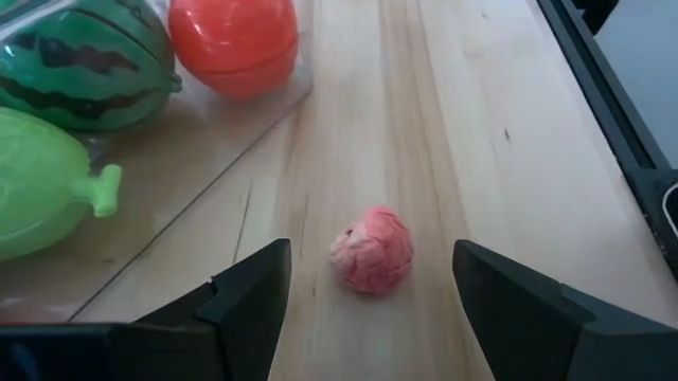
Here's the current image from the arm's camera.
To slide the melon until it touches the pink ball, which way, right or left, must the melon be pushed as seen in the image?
right

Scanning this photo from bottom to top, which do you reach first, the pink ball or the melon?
the pink ball

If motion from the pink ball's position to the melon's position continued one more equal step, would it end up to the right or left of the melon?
left

